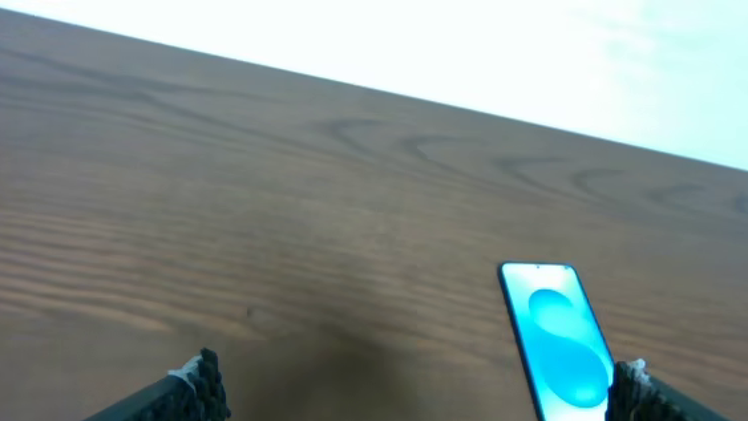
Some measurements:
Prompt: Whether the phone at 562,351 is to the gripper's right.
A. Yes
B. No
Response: A.

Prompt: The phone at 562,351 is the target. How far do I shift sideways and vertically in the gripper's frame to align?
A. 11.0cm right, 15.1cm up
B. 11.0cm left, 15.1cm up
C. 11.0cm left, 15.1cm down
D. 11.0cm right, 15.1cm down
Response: D.

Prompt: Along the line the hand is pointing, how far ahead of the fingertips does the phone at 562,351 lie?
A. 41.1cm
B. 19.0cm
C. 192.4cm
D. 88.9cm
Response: B.

